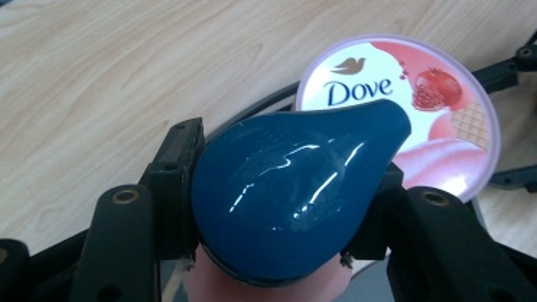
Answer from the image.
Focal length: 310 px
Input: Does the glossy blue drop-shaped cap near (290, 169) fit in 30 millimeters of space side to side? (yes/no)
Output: No
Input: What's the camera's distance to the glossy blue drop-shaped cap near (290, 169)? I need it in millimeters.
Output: 74 millimeters
